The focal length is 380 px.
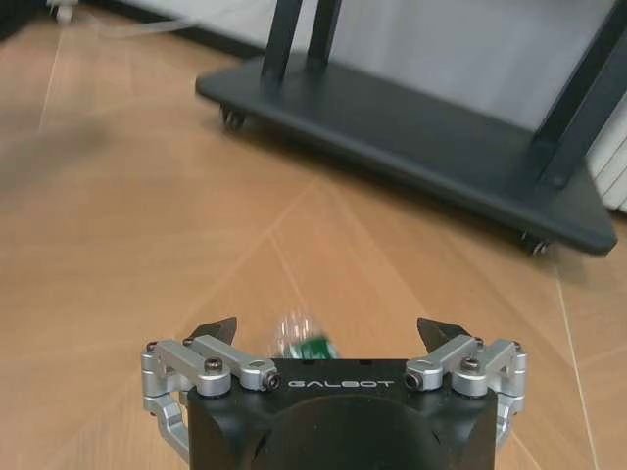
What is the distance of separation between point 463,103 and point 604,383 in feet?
2.252

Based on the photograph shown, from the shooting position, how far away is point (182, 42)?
108.3 centimetres

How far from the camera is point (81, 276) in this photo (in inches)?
15.68

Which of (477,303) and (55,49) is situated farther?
(55,49)

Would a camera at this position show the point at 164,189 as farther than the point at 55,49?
No

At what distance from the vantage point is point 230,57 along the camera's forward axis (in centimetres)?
106.9

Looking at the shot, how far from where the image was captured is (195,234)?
1.592 feet

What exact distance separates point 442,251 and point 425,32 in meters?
0.578

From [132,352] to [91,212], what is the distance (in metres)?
0.217

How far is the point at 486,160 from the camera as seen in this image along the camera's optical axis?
0.653 meters

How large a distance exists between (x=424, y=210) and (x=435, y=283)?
0.180 meters

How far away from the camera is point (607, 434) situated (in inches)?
15.19

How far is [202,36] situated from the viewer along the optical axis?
3.510 feet

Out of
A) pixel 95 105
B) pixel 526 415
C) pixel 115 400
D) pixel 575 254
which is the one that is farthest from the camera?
pixel 95 105

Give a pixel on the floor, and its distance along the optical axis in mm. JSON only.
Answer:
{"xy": [146, 245], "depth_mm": 452}

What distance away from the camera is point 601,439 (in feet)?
1.243

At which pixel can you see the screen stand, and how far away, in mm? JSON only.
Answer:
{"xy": [410, 137], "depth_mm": 659}

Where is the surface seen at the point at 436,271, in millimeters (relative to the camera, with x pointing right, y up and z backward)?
(176, -46, -529)

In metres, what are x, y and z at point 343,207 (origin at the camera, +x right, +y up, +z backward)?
(0.055, 0.049, -0.607)
